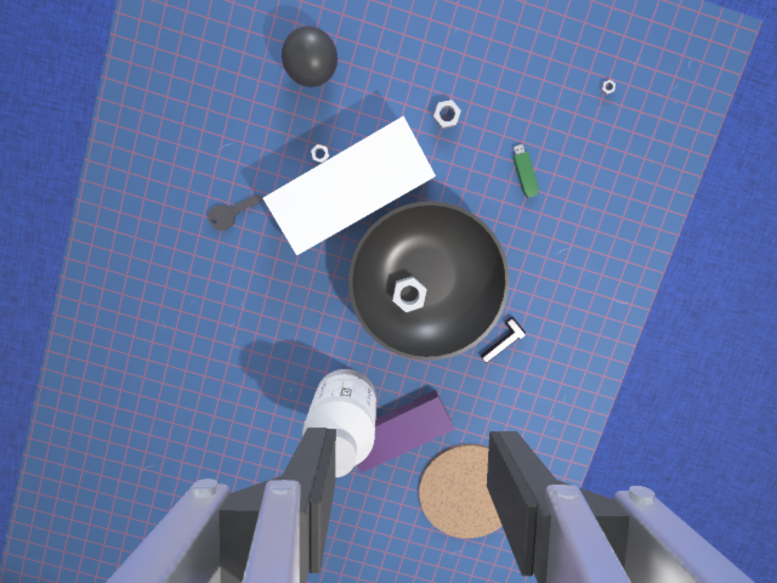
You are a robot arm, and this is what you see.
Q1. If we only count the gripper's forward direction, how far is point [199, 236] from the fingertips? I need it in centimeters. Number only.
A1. 31.7

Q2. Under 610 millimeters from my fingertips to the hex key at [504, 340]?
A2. Yes

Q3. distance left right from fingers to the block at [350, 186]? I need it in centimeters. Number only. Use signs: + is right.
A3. -3.1

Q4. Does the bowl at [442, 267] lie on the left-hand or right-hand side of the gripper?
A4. right

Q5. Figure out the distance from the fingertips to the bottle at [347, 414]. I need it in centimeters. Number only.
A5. 24.7

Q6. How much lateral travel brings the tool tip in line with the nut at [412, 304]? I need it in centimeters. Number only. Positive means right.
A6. 1.8

